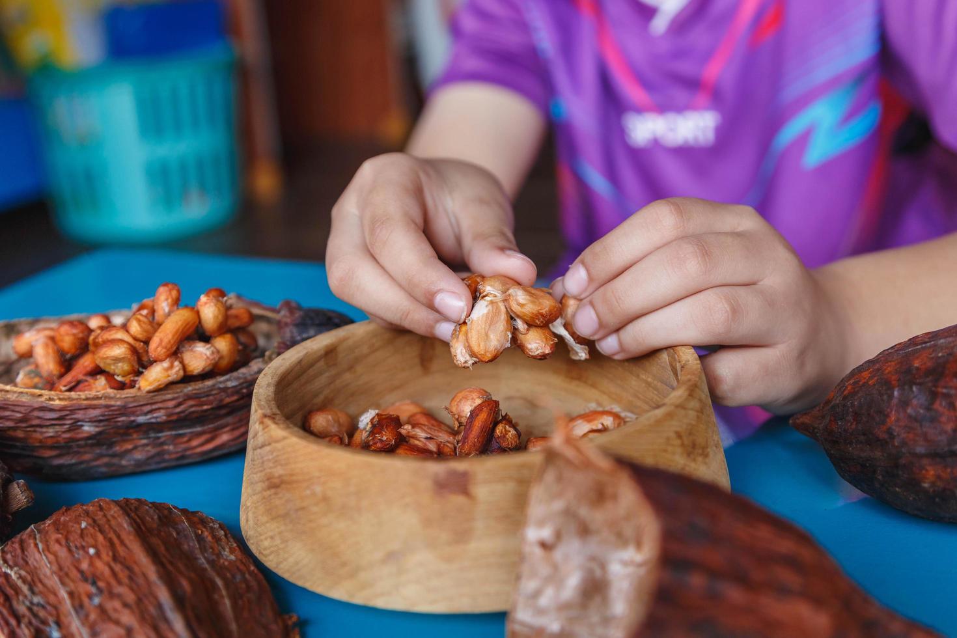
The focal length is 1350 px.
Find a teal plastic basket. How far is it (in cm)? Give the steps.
Location: (140, 146)
Opposite edges: (47, 165), (234, 129)
Size in pixels = sqrt((234 - 47)**2 + (165 - 129)**2) = 190 px
True size ~ 22.0 cm
Depth = focal length * true size / size in pixels = 1350 * 22.0 / 190 = 156.3 cm
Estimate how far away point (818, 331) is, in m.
0.517
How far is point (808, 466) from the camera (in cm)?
51.1
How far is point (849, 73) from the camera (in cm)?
68.3
